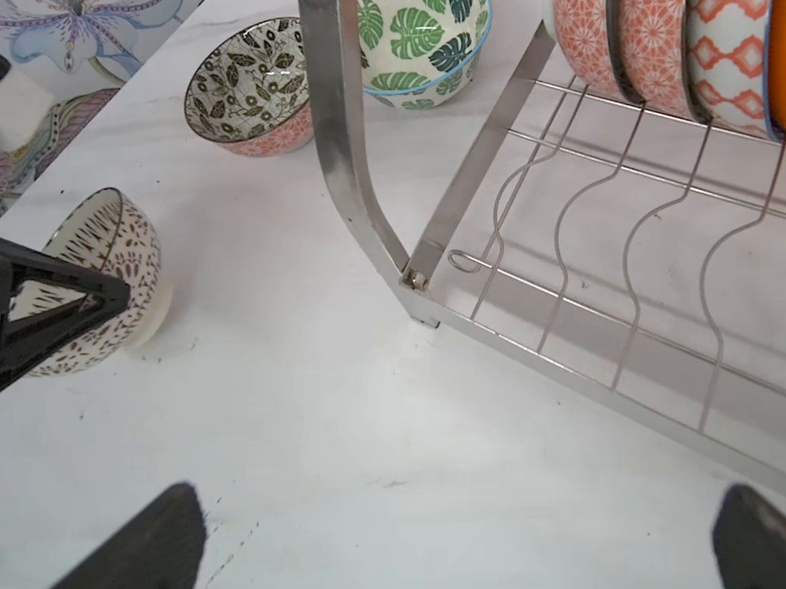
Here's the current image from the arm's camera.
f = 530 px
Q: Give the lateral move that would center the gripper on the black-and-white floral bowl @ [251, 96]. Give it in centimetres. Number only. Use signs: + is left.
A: 17
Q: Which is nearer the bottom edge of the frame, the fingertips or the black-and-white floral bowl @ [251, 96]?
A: the fingertips
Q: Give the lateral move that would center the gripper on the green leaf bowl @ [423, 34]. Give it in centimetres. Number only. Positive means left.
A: 3
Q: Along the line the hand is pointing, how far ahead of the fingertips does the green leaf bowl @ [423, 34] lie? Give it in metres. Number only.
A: 0.39
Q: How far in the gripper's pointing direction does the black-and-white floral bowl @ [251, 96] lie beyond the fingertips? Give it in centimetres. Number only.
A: 37
